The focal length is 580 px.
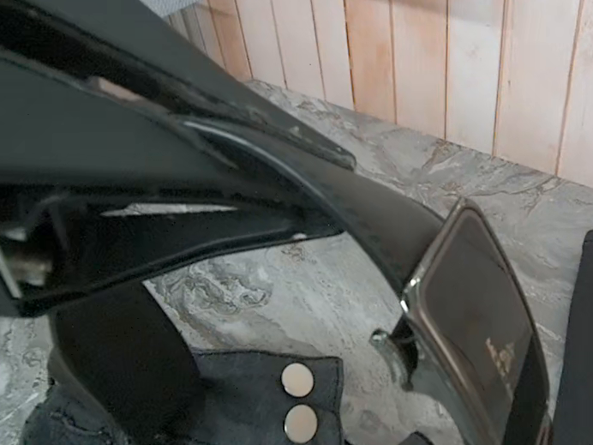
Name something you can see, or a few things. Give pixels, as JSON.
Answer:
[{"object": "belt", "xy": [124, 365]}]

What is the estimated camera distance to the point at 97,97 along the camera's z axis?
0.368 feet

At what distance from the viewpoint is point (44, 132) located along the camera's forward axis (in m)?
0.107

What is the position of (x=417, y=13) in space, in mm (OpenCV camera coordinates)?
(136, -218, 625)

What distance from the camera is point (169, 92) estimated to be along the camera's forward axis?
0.398 ft

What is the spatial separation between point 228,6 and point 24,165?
2.619 feet

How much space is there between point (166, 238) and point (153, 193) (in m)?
0.032

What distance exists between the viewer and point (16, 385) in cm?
55.4

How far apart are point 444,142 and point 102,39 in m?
0.609

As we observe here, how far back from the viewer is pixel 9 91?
0.109 meters

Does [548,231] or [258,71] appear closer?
[548,231]

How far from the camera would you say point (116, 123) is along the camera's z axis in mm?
111

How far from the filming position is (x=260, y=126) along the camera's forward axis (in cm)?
12.4

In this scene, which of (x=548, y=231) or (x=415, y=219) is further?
(x=548, y=231)

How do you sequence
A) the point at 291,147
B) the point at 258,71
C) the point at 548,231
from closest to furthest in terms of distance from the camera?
the point at 291,147 → the point at 548,231 → the point at 258,71

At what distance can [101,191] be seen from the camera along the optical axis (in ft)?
0.374

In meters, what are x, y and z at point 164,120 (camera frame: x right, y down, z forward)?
(-0.023, -0.018, 0.115)

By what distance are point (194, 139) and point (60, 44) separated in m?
0.029
